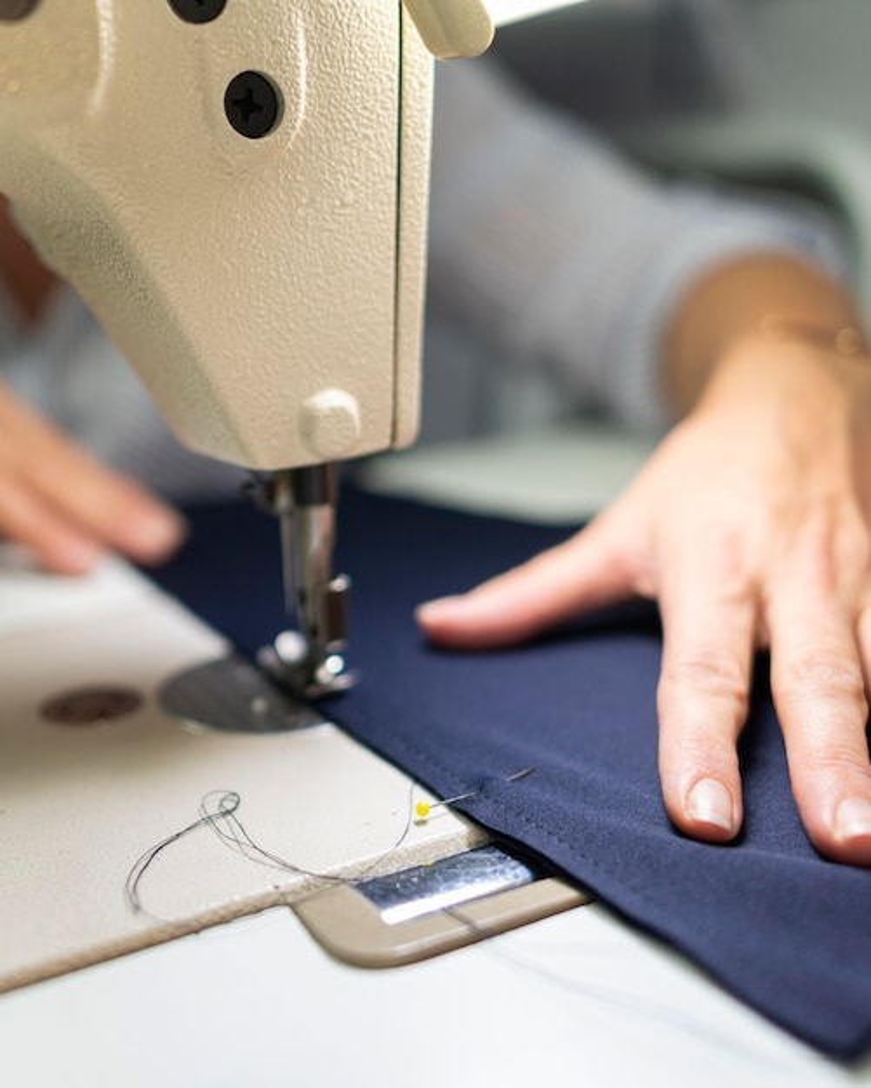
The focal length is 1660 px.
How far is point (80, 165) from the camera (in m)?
0.33
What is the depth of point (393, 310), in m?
0.38
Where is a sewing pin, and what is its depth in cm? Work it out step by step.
Pixel: (465, 796)
Opposite edges: (416, 812), (536, 769)
Apparent span = √((536 − 416)² + (812 − 769)²) = 127 px
Actual span ≈ 2.7 cm
Distance from the camera = focal length × actual span ÷ apparent span = 1660 × 2.7 ÷ 127 = 35.3 cm
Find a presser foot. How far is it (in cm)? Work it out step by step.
Pixel: (305, 668)
Opposite edges: (259, 650), (353, 685)
Apparent span = √((353 − 259)² + (685 − 650)²) = 100 px
Actual span ≈ 2.5 cm
Distance from the camera = focal length × actual span ÷ apparent span = 1660 × 2.5 ÷ 100 = 41.5 cm
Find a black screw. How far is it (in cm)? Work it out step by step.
Pixel: (252, 105)
Opposite edges: (246, 72), (258, 138)
Apparent span = √((258 − 246)² + (138 − 72)²) = 67 px
Actual span ≈ 1.4 cm
Distance from the camera = focal length × actual span ÷ apparent span = 1660 × 1.4 ÷ 67 = 34.7 cm
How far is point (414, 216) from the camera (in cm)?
37.4
